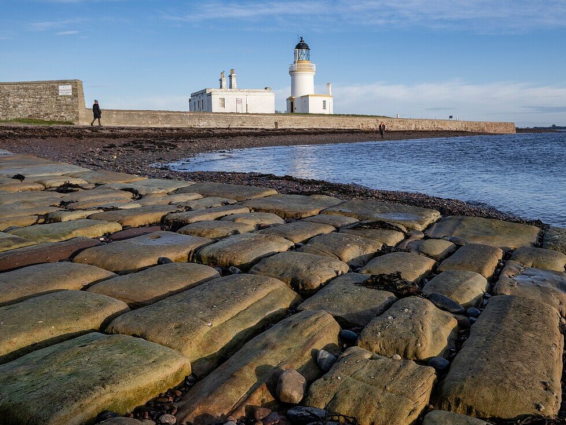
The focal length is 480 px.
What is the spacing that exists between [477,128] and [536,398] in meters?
69.3

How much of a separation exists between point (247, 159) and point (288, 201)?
12.5m

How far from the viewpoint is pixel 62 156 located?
13841 millimetres

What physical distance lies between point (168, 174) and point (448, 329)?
359 inches

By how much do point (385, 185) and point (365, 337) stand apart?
10.1 metres

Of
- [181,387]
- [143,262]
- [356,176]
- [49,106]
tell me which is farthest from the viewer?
[49,106]

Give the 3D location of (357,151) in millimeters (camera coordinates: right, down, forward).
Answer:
(4145, -3404, 26346)

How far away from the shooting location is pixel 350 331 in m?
2.57

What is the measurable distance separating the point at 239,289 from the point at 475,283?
1640 millimetres

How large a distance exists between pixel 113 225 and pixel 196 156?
14.7 metres

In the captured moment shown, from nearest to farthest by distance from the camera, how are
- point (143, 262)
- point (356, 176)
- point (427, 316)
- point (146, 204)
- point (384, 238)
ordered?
1. point (427, 316)
2. point (143, 262)
3. point (384, 238)
4. point (146, 204)
5. point (356, 176)

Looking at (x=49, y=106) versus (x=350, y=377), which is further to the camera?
(x=49, y=106)

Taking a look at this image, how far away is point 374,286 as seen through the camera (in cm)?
312

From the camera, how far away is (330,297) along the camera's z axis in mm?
2947

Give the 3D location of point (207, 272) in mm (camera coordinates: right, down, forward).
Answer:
(-522, 414, 3315)

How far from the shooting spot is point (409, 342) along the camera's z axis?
2.40 m

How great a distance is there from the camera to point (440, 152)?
2792cm

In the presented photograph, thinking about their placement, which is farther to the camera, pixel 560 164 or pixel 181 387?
pixel 560 164

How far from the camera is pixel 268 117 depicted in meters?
41.2

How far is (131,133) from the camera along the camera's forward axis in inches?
1005

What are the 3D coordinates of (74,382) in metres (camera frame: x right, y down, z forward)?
(-0.83, 0.68, 1.91)

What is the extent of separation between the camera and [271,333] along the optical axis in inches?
96.7

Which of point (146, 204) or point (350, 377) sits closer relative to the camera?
point (350, 377)
